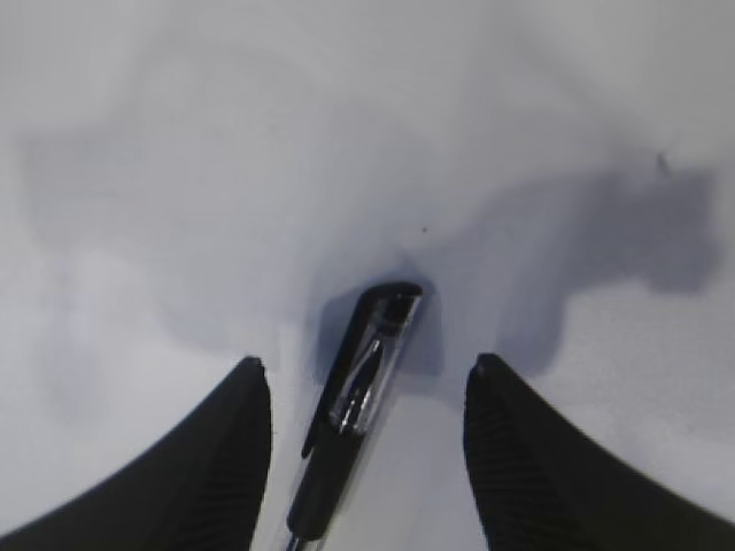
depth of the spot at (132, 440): 5.7 inches
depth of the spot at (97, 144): 5.1 inches
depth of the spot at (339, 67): 4.7 inches
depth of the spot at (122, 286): 5.4 inches
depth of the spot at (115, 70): 4.9 inches
